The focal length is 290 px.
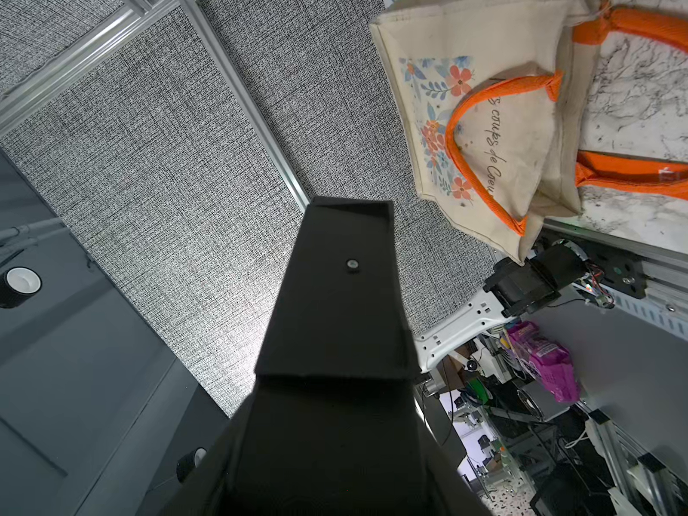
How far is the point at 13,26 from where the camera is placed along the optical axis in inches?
20.30

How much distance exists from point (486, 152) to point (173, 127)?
0.661m

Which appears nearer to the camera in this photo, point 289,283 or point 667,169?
point 289,283

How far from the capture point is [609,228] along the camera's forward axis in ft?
1.410

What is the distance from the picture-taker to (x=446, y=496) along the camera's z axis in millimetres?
64

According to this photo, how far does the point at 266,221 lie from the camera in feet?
2.464

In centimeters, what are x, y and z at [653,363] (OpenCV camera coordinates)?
(50.5, 16.1, 50.7)

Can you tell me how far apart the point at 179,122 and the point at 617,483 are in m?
1.410

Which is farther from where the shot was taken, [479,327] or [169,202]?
[169,202]

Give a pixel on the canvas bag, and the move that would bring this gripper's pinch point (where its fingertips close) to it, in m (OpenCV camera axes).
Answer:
(515, 148), offset (0.232, -0.185, 0.298)

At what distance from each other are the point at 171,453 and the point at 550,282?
12.408 feet

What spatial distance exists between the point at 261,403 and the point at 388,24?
490 millimetres

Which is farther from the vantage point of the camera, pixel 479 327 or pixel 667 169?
pixel 479 327

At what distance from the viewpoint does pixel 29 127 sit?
23.97 inches

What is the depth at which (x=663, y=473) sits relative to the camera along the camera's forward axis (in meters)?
0.658

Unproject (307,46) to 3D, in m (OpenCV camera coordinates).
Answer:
(-0.083, -0.440, 0.630)

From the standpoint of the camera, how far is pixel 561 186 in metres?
0.453

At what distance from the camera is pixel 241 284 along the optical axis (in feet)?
2.630
